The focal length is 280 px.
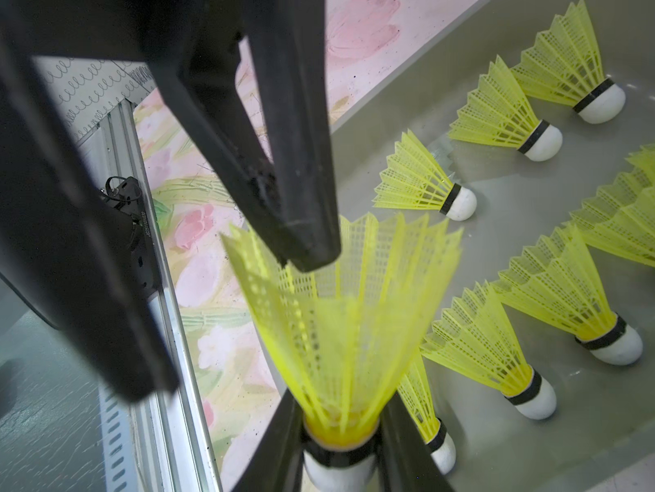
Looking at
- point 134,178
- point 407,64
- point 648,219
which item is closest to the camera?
point 648,219

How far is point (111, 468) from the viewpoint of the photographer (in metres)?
0.305

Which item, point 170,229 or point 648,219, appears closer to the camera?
point 648,219

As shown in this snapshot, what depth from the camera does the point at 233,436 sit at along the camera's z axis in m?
0.265

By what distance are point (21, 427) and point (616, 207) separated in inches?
26.63

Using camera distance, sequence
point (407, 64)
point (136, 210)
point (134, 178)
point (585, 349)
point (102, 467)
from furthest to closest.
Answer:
point (134, 178) > point (136, 210) > point (102, 467) > point (407, 64) > point (585, 349)

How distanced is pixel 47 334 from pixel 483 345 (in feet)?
1.839

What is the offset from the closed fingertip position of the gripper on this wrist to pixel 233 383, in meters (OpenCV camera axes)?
(-0.096, 0.078, 0.183)

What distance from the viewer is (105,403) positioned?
13.12 inches

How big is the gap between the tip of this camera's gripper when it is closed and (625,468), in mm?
138

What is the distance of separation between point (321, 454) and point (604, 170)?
0.268 m

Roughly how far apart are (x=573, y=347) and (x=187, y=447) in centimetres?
34.1

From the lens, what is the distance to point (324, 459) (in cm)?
7.2

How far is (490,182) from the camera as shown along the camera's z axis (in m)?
0.232

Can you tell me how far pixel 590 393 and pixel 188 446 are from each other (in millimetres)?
334

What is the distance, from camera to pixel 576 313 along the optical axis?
157 mm

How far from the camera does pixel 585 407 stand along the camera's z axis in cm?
15.6

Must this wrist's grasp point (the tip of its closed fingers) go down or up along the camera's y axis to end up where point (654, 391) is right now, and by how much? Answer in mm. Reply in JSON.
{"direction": "down", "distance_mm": 19}

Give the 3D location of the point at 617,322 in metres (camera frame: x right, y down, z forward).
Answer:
(0.172, 0.042, 0.157)

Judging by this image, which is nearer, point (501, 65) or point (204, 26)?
point (204, 26)

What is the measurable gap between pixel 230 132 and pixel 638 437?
205 millimetres

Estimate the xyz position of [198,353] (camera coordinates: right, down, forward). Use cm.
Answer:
(-13.9, 10.8, 30.5)

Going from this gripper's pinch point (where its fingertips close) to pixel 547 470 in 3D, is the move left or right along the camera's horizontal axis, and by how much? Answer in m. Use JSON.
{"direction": "right", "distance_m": 0.106}

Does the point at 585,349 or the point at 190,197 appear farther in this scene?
the point at 190,197

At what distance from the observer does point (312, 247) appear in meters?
0.062

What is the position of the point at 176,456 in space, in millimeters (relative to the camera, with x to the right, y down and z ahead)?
(-148, 194, 280)

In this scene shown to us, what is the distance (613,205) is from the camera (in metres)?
0.186
